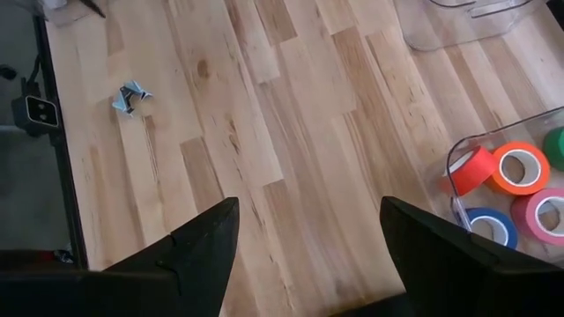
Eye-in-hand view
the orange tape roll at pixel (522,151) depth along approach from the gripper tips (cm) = 21.4
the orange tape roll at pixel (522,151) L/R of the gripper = right
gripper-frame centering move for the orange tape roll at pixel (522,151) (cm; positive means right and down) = (26.1, 5.1)
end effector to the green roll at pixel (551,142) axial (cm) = 22.7
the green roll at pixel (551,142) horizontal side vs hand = right
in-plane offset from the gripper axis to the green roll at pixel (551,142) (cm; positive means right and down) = (30.3, 4.4)
